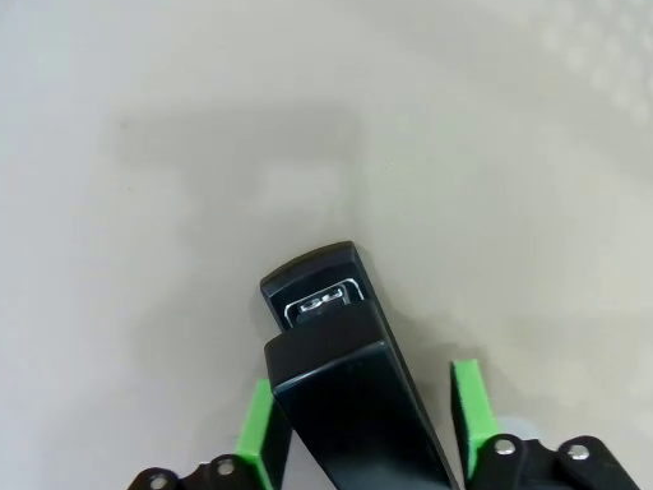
Operator: Verify: pixel (77, 244) has smaller depth from the camera than the black stapler at (347, 386). (Y/N)
Robot: N
Operator: Pixel (468, 366) closer than pixel (540, 337)? (Y/N)
Robot: Y
Operator: Quick one: depth of pixel (80, 5)?
Robot: 5.0 inches
Operator: Report the depth value at pixel (103, 314).
Robot: 5.7 inches
Operator: Could you estimate how far pixel (438, 462) is from the camera?
Robot: 4.1 inches
